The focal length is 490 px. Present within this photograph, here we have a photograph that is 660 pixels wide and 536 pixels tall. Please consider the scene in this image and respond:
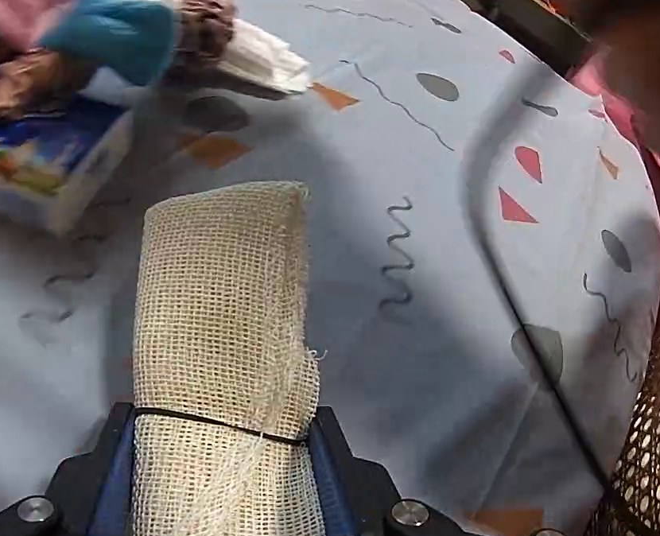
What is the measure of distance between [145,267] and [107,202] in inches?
2.21

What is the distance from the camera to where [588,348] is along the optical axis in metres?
0.216

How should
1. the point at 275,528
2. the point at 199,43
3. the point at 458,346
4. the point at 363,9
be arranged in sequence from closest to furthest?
the point at 275,528 < the point at 458,346 < the point at 199,43 < the point at 363,9

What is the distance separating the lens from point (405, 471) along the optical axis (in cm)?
14.6

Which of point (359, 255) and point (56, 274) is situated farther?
point (359, 255)

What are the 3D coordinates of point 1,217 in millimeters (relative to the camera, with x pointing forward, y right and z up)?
(146, -116, 20)

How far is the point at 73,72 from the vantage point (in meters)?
0.153

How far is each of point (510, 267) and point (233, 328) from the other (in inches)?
6.11

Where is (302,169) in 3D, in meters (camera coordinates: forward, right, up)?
(0.214, -0.011, 0.043)

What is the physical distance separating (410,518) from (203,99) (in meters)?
0.207

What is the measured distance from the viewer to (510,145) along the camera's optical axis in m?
0.303

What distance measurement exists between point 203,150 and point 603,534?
0.236 m

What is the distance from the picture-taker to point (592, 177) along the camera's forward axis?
12.95 inches

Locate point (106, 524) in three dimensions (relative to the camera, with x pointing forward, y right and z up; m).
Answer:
(0.070, -0.037, -0.045)

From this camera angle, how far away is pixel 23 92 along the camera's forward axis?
0.138m

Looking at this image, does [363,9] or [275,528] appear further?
[363,9]

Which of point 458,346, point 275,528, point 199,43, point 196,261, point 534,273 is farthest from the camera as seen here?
point 534,273

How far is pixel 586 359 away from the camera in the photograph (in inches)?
8.28

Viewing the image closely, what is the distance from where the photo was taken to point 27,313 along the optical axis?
0.431ft

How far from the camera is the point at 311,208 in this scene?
20.2 cm

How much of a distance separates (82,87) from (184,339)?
0.114 m

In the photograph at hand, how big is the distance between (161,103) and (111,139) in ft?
0.192
